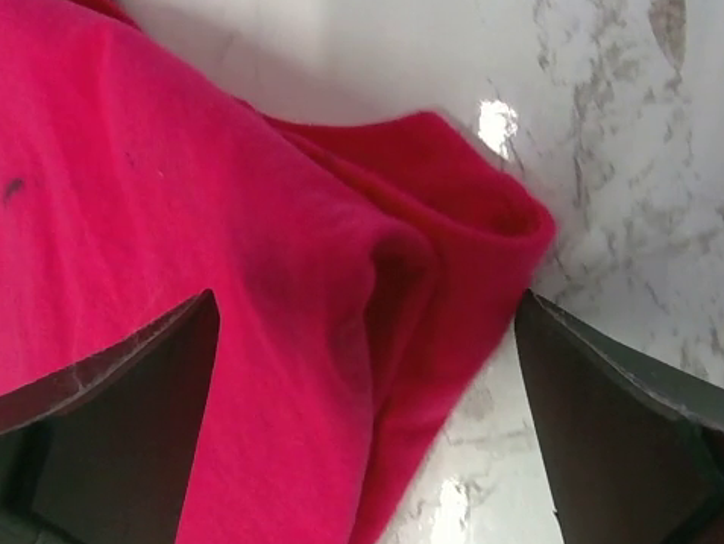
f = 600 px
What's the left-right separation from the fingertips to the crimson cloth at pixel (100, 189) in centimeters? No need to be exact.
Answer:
8 to the left
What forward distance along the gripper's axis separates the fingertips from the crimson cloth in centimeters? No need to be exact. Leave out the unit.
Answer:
5
